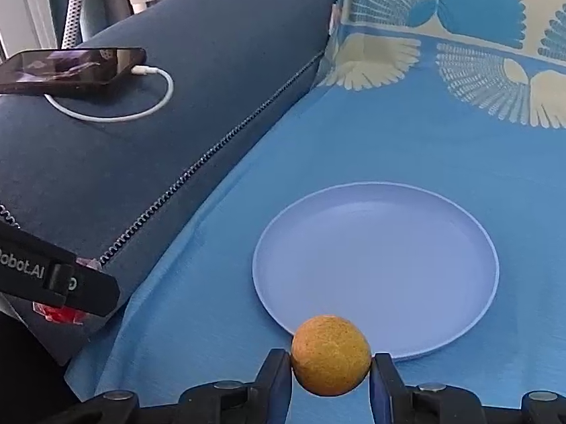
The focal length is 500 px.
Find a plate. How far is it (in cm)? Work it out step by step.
Location: (389, 258)
Opposite edges: (260, 236), (494, 295)
Apparent size = √((494 − 260)² + (295 − 236)²) = 241 px
Actual size ≈ 20.1 cm
Distance from the camera = focal length × actual size / apparent size = 500 × 20.1 / 241 = 41.7 cm
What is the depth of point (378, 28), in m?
0.72
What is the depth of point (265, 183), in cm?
51.7
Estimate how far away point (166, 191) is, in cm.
45.0
